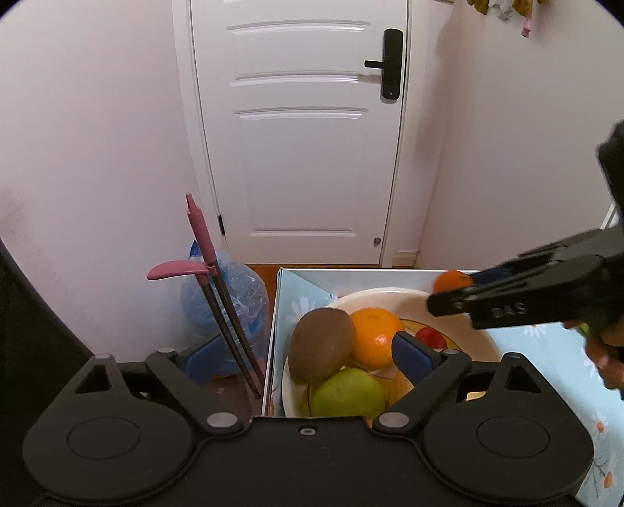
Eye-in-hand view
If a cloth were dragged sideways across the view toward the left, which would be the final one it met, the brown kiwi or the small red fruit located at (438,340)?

the brown kiwi

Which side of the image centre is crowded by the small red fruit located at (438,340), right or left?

right

